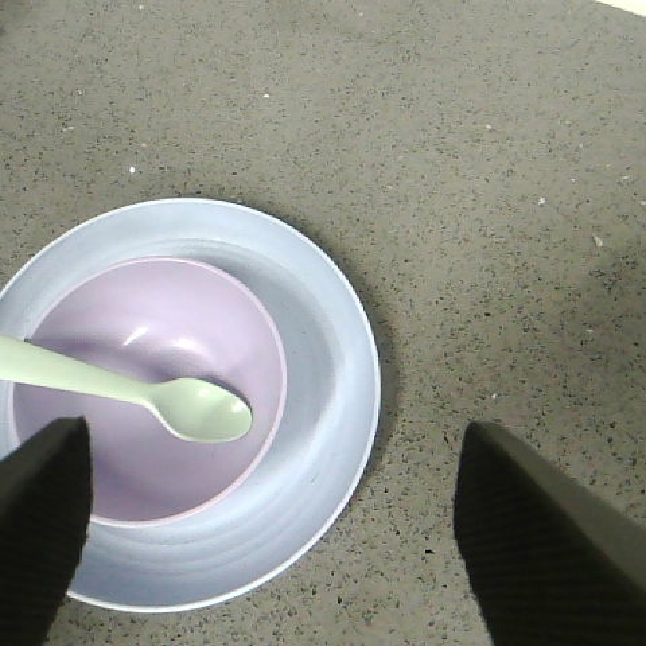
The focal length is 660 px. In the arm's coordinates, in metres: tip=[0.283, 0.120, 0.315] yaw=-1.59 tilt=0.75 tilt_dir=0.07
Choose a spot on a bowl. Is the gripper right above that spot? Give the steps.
Bowl: pixel (152, 319)
Spot straight below the gripper: (306, 530)
Error right in the image ≈ -0.086 m
Error up in the image ≈ 0.112 m
Image right, in the arm's axes = (cos(yaw), sin(yaw)) = (cos(-1.59), sin(-1.59)) = (-0.019, -1.000)
Image up, in the arm's axes = (-sin(yaw), cos(yaw)) = (1.000, -0.019)
Move = error right × image right + error up × image up = -0.086 × (-0.019, -1.000) + 0.112 × (1.000, -0.019) = (0.114, 0.084) m
Goal = tip + move = (0.283, 0.120) + (0.114, 0.084) = (0.397, 0.204) m
Distance to move = √(0.114² + 0.084²) = 0.142 m
Lined up (within 0.02 m)? 0.142 ≥ 0.02, so no
